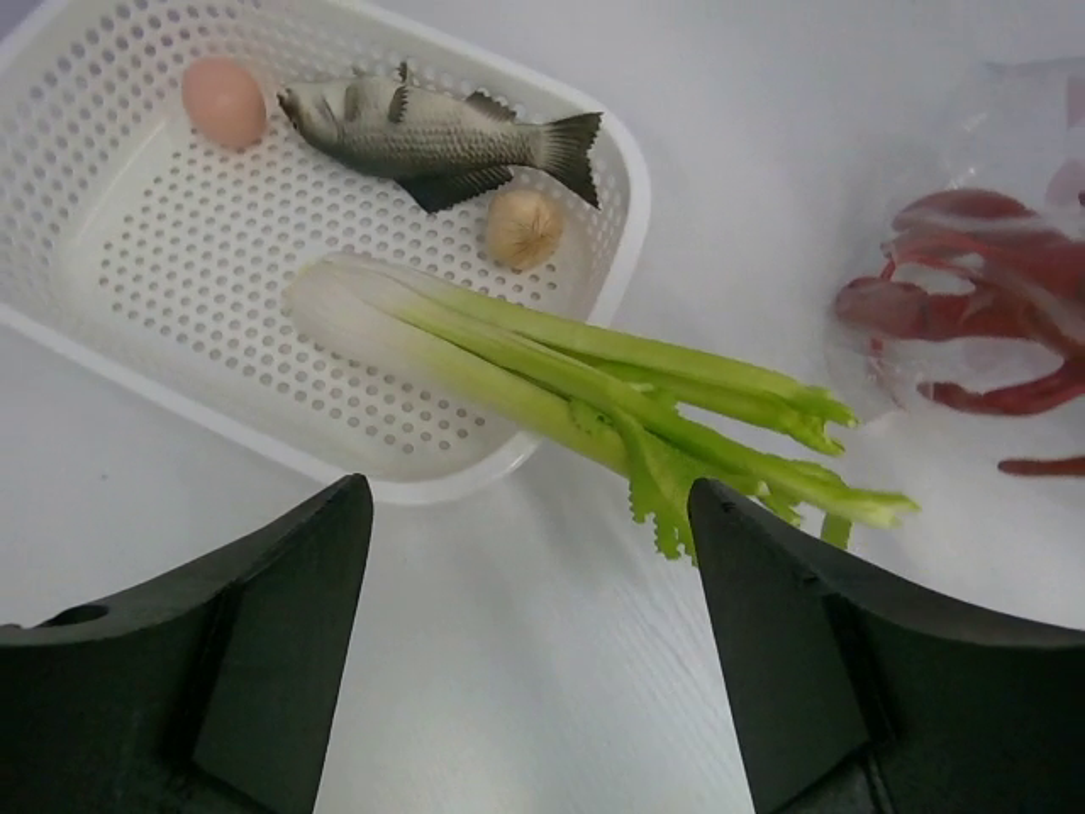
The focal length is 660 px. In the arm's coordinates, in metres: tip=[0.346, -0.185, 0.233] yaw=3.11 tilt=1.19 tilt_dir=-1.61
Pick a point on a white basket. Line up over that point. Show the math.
White basket: at (205, 416)
Going straight down, the gripper lands at: (538, 579)
Gap right in the image ≈ -0.150 m
Gap up in the image ≈ 0.062 m
Image right, in the arm's axes = (cos(yaw), sin(yaw)) = (cos(3.11), sin(3.11)) = (-1.000, 0.032)
Image up, in the arm's axes = (-sin(yaw), cos(yaw)) = (-0.032, -1.000)
Move = gap right × image right + gap up × image up = -0.150 × (-1.000, 0.032) + 0.062 × (-0.032, -1.000) = (0.148, -0.067) m
Target = tip + move = (0.346, -0.185) + (0.148, -0.067) = (0.494, -0.252) m
Length of the move = √(0.148² + (-0.067)²) = 0.162 m
Lined up before moving (within 0.02 m)? 0.162 ≥ 0.02, so no
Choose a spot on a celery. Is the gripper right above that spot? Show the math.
Celery: at (577, 363)
Going straight down, the gripper lands at: (538, 579)
Gap right in the image ≈ 0.015 m
Gap up in the image ≈ 0.075 m
Image right, in the arm's axes = (cos(yaw), sin(yaw)) = (cos(3.11), sin(3.11)) = (-1.000, 0.032)
Image up, in the arm's axes = (-sin(yaw), cos(yaw)) = (-0.032, -1.000)
Move = gap right × image right + gap up × image up = 0.015 × (-1.000, 0.032) + 0.075 × (-0.032, -1.000) = (-0.017, -0.075) m
Target = tip + move = (0.346, -0.185) + (-0.017, -0.075) = (0.329, -0.260) m
Length of the move = √((-0.017)² + (-0.075)²) = 0.077 m
Lined up (within 0.02 m)? 0.077 ≥ 0.02, so no
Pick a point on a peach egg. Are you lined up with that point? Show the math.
Peach egg: at (226, 100)
Going straight down, the gripper lands at: (538, 579)
Gap right in the image ≈ -0.195 m
Gap up in the image ≈ 0.281 m
Image right, in the arm's axes = (cos(yaw), sin(yaw)) = (cos(3.11), sin(3.11)) = (-1.000, 0.032)
Image up, in the arm's axes = (-sin(yaw), cos(yaw)) = (-0.032, -1.000)
Move = gap right × image right + gap up × image up = -0.195 × (-1.000, 0.032) + 0.281 × (-0.032, -1.000) = (0.186, -0.287) m
Target = tip + move = (0.346, -0.185) + (0.186, -0.287) = (0.532, -0.472) m
Length of the move = √(0.186² + (-0.287)²) = 0.342 m
Lined up (within 0.02 m)? 0.342 ≥ 0.02, so no
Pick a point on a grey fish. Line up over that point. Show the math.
Grey fish: at (433, 138)
Going straight down, the gripper lands at: (538, 579)
Gap right in the image ≈ -0.063 m
Gap up in the image ≈ 0.237 m
Image right, in the arm's axes = (cos(yaw), sin(yaw)) = (cos(3.11), sin(3.11)) = (-1.000, 0.032)
Image up, in the arm's axes = (-sin(yaw), cos(yaw)) = (-0.032, -1.000)
Move = gap right × image right + gap up × image up = -0.063 × (-1.000, 0.032) + 0.237 × (-0.032, -1.000) = (0.055, -0.239) m
Target = tip + move = (0.346, -0.185) + (0.055, -0.239) = (0.401, -0.424) m
Length of the move = √(0.055² + (-0.239)²) = 0.245 m
Lined up before moving (within 0.02 m)? 0.245 ≥ 0.02, so no
